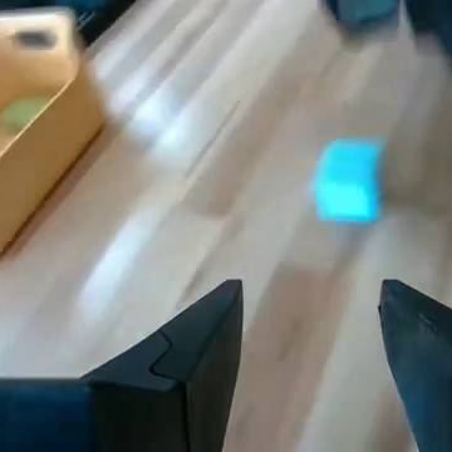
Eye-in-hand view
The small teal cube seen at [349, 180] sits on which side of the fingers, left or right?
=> right
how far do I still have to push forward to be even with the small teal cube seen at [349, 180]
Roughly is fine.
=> about 10 centimeters
